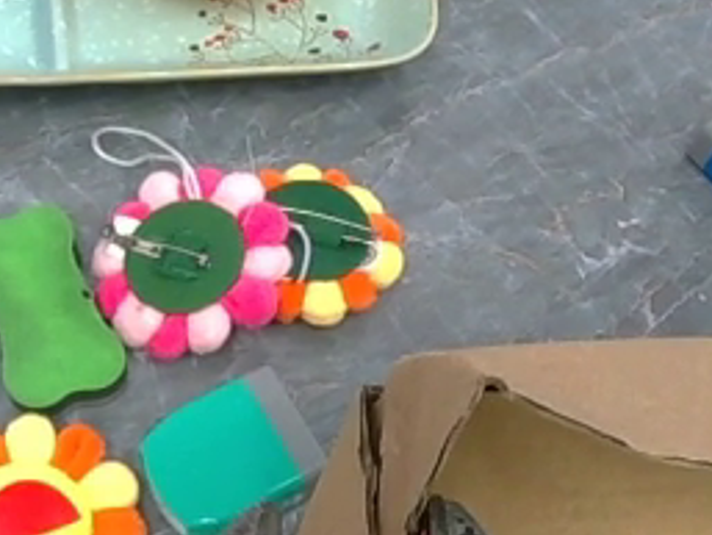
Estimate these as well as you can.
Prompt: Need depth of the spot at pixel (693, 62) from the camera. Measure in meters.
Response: 0.485 meters.

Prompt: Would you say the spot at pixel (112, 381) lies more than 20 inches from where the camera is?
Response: No.

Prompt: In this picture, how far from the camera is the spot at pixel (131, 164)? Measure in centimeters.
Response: 41.4 centimeters.

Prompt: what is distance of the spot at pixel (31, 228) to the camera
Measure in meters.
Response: 0.374 meters.

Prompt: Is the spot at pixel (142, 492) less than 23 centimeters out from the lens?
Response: No.

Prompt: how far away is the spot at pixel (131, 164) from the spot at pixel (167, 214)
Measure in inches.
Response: 1.6 inches.

